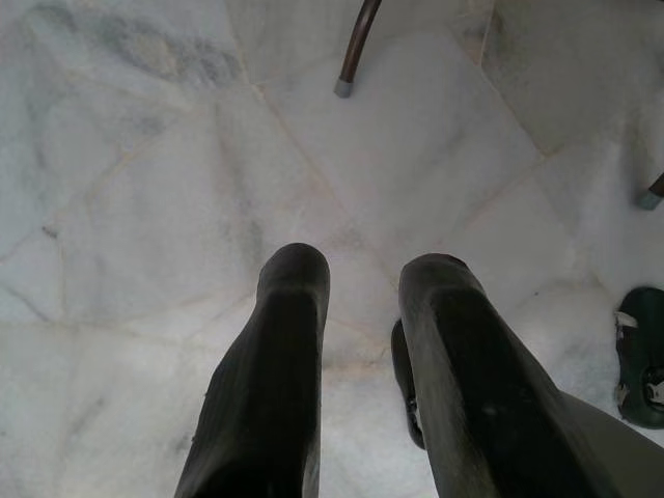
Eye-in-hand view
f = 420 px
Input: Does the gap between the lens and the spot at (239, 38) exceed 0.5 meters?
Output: yes
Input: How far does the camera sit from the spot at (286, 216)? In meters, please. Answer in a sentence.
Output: In this image, the depth of the spot at (286, 216) is roughly 0.659 meters.
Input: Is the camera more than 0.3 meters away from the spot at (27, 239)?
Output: yes
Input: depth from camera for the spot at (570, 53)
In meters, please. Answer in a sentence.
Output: The distance from the camera to the spot at (570, 53) is 0.620 meters.
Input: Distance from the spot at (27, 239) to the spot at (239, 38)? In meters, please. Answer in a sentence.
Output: The spot at (27, 239) lies at a distance from the spot at (239, 38) of about 0.486 meters.
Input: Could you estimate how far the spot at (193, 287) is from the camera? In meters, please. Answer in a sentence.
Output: From where the picture was taken, the spot at (193, 287) is about 0.674 meters away.
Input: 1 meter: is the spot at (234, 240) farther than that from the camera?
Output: no
